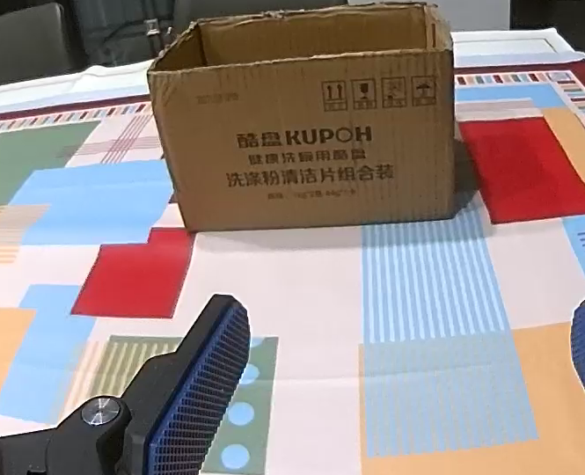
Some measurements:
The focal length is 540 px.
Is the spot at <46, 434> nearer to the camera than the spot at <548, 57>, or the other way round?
the spot at <46, 434>
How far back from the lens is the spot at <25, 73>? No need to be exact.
1008mm
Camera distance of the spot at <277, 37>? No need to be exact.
498mm
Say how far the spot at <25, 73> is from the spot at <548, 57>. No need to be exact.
995mm
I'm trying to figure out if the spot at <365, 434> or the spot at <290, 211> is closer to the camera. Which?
the spot at <365, 434>
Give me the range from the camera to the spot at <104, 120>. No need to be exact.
721mm
